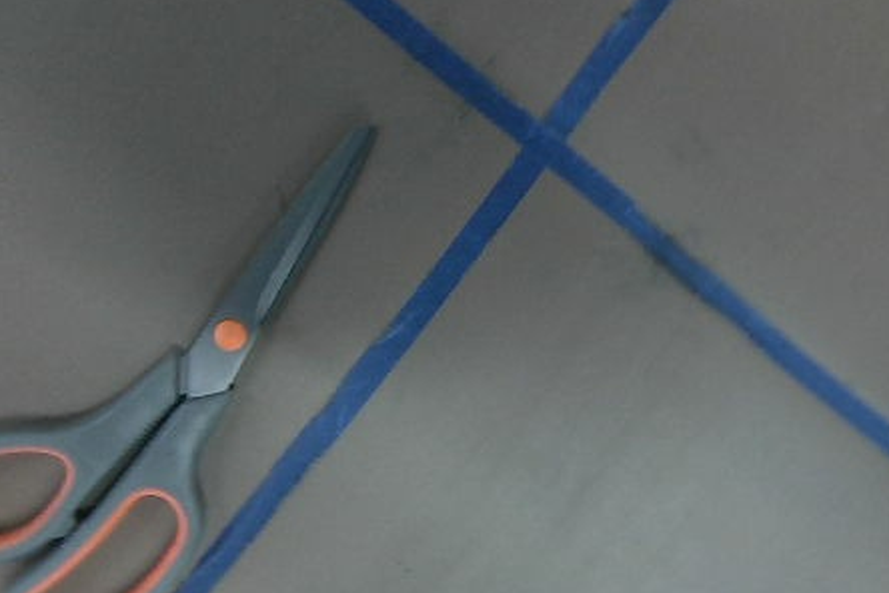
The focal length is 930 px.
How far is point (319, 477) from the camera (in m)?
0.319
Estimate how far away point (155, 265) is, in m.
0.296
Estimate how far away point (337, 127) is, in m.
0.299
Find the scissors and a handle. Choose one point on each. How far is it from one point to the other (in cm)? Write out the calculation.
Scissors: pixel (127, 453), depth: about 29.8 cm
Handle: pixel (163, 473), depth: about 29.9 cm
Offset in the image plane: about 1.3 cm
Depth offset = 29.9 - 29.8 = 0.1 cm
Distance = sqrt(offset in the image plane^2 + depth offset^2) = sqrt(1.3^2 + 0.1^2) = 1.3 cm
